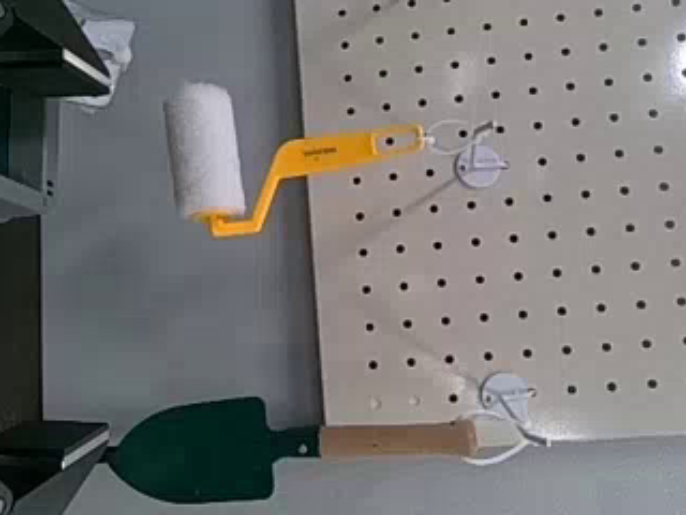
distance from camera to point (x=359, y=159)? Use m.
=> 0.289 m
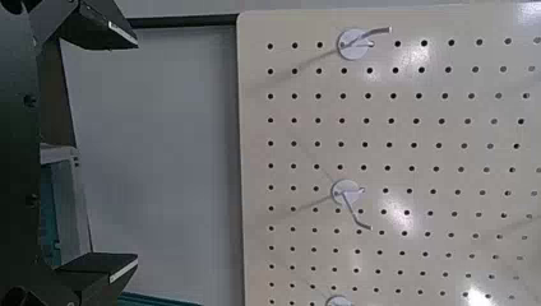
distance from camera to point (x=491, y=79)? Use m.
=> 0.308 m
